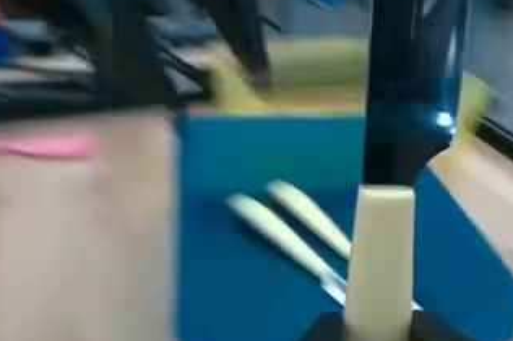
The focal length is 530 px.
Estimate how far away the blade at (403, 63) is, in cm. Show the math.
Actual span ≈ 1.8 cm
Opposite edges: (369, 61), (461, 69)
Apparent span = √((461 − 369)² + (69 − 61)²) = 92 px
Depth = focal length × actual span ÷ apparent span = 530 × 1.8 ÷ 92 = 10.4 cm
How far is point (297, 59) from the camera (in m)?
0.615
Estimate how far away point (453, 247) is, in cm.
38.4
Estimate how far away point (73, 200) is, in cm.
42.3
